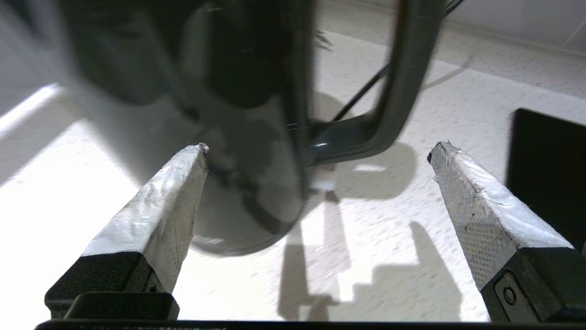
I'm trying to figure out if point 111,244 or point 359,263 is closer to the camera. Which?
Answer:
point 111,244
What depth does the camera see point 534,236 at?
Answer:
3.1in
Which is closer: point 49,179, point 469,26?
Answer:
point 49,179
